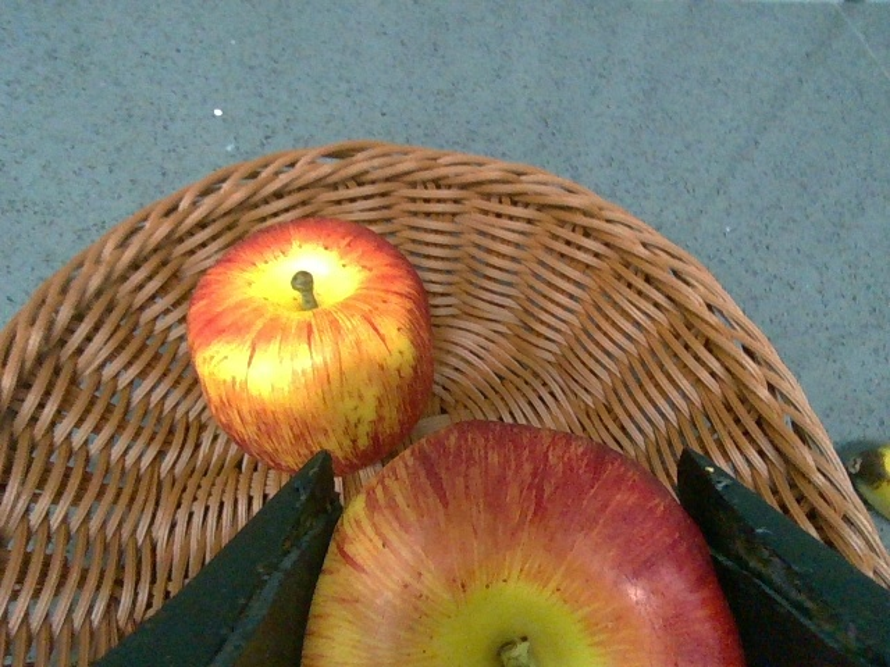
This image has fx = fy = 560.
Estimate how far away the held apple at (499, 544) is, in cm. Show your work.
Actual span ≈ 5.5 cm
Edge pixels: (331, 544), (705, 544)
Span in pixels = 705 - 331 = 374 px
Distance from the camera = focal length * actual span / span in pixels = 560 * 5.5 / 374 = 8.2 cm
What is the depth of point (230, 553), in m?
0.07
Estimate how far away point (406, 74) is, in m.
0.32
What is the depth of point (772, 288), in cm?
26.9
